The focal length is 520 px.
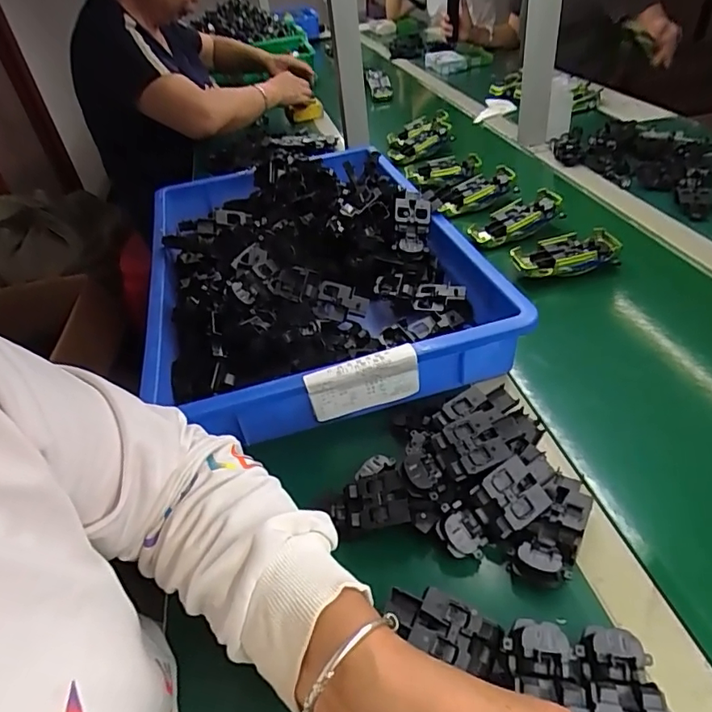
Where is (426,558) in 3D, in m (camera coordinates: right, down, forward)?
(0.054, 0.155, 0.400)

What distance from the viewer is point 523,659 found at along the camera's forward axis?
308mm

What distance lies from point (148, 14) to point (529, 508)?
145.0 cm

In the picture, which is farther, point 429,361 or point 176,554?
point 429,361

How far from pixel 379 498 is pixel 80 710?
9.10 inches

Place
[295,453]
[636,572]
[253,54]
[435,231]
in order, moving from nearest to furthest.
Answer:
[636,572]
[295,453]
[435,231]
[253,54]

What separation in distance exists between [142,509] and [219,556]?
5.6 cm

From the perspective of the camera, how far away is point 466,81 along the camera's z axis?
1548 millimetres

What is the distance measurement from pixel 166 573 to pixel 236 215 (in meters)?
0.491

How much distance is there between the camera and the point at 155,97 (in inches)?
44.09

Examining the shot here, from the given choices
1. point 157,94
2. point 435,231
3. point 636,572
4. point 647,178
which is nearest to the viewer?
point 636,572

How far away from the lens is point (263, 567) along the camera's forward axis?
0.280 metres

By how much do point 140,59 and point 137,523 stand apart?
1145 millimetres

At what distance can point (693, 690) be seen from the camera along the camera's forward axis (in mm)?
308

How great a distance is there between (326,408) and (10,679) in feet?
1.012

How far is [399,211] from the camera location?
0.656 m

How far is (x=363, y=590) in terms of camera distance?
0.916 ft

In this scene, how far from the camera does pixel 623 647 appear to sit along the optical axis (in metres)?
0.313

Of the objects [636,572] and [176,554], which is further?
[636,572]

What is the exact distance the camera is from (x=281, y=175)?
2.477 ft

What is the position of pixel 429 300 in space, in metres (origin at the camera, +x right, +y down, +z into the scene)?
(0.084, -0.064, 0.599)

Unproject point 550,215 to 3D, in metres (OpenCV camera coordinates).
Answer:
(0.279, -0.201, 0.745)
